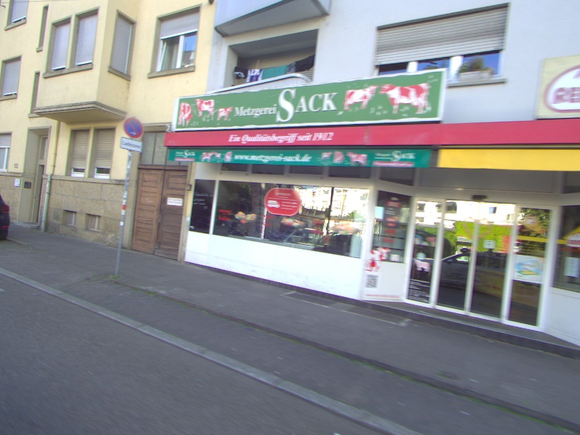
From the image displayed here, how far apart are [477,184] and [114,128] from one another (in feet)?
35.2

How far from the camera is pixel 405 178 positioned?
25.2ft

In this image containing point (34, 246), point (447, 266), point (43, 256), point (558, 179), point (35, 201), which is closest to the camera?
point (558, 179)

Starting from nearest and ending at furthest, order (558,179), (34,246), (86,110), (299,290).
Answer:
(558,179)
(299,290)
(34,246)
(86,110)

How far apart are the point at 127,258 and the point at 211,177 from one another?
3.08 metres

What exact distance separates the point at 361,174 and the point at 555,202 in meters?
3.43

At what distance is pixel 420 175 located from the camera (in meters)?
7.48

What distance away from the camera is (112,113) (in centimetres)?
1110

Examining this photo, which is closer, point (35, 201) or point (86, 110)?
point (86, 110)

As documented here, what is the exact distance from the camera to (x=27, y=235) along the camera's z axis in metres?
11.9

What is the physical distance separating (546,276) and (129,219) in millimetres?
10663

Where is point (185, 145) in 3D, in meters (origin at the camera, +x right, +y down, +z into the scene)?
(-2.42, -1.60, 8.34)

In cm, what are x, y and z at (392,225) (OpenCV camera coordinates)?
(210, 16, 732)

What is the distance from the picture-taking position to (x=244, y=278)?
850cm

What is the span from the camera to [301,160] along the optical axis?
6.75 metres

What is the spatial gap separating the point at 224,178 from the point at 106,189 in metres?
4.93

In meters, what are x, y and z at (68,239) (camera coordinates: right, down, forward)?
(-7.50, 0.72, 12.08)

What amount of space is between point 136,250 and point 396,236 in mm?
7771

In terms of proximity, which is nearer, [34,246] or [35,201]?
[34,246]

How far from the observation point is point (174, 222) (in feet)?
33.5

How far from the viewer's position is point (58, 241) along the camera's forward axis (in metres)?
11.4

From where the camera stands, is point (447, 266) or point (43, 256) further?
point (447, 266)

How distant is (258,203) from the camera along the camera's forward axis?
1079 cm
